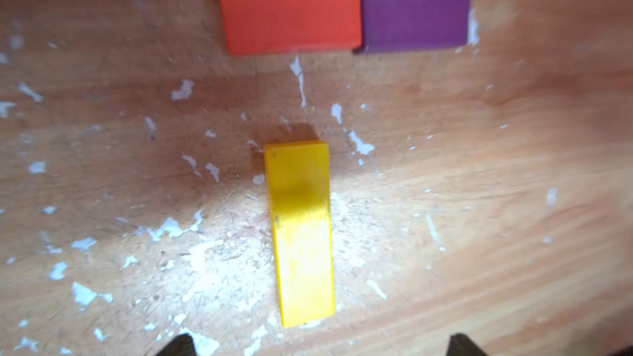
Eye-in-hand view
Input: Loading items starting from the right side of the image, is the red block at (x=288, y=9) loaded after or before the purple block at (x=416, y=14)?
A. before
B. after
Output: B.
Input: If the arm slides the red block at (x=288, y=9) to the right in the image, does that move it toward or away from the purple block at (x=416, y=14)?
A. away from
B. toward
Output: B.
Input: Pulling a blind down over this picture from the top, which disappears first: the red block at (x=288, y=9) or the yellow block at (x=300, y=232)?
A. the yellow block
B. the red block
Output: B.
